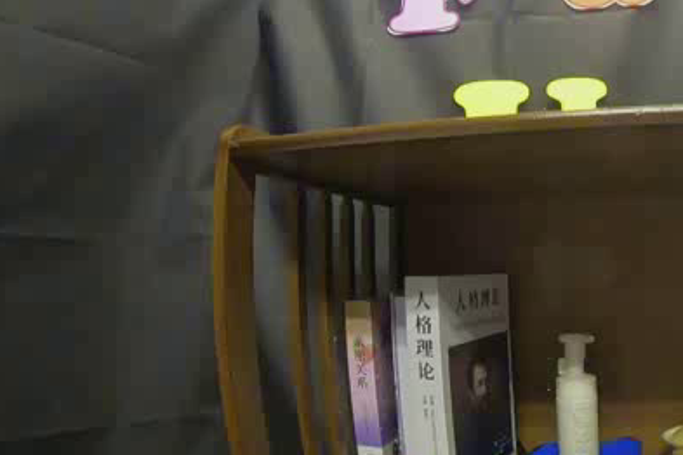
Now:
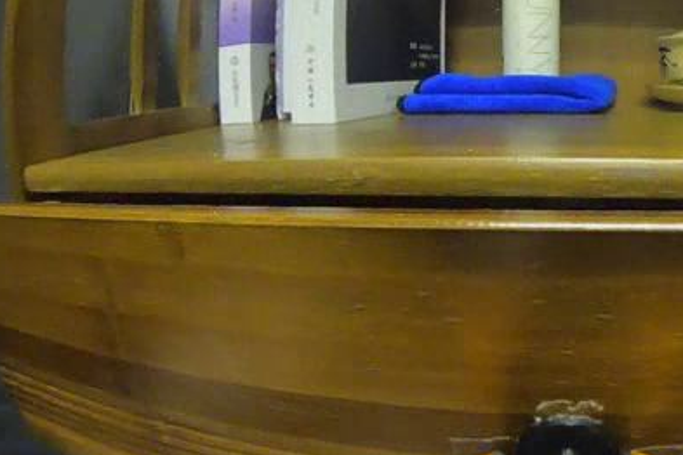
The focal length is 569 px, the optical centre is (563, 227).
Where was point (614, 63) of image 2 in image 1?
[638, 429]
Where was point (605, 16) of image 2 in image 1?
[632, 396]
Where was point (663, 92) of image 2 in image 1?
out of view
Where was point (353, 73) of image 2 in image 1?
out of view
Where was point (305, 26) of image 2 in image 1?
out of view
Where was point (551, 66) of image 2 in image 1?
out of view
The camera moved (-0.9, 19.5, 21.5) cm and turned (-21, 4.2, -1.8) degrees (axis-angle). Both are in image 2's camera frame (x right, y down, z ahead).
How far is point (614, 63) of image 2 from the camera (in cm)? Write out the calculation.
Match in image 1: (638, 429)
Lens distortion: too large to triangulate
Estimated depth ~ 49.5 cm
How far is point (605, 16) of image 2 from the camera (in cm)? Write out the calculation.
Match in image 1: (632, 396)
Lens distortion: too large to triangulate
Estimated depth ~ 48.3 cm
